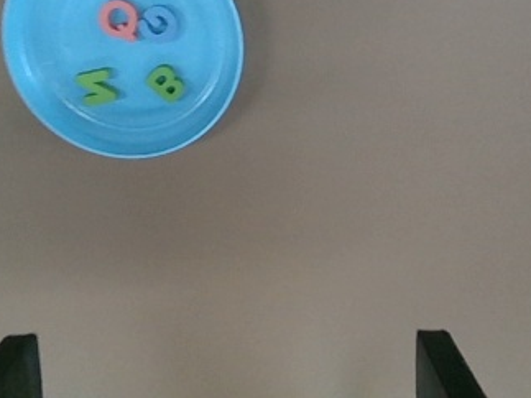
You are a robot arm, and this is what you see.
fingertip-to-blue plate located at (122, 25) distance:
0.40m
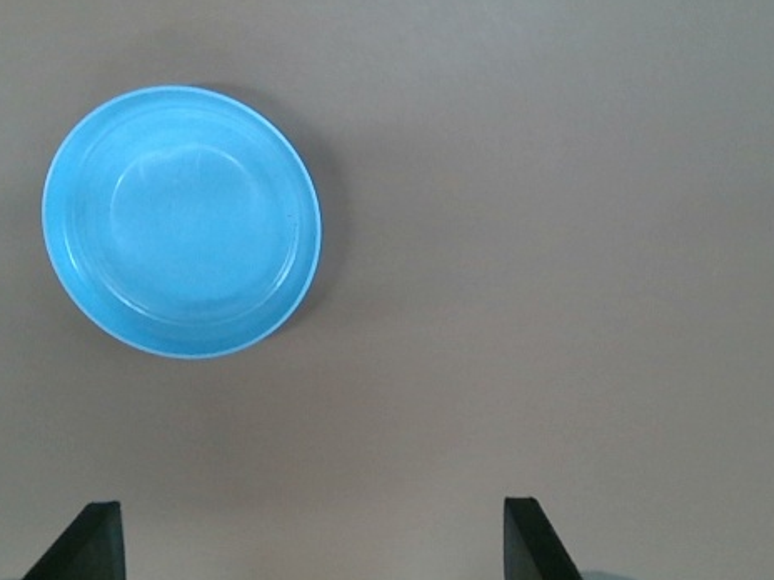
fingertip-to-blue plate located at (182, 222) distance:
0.35m
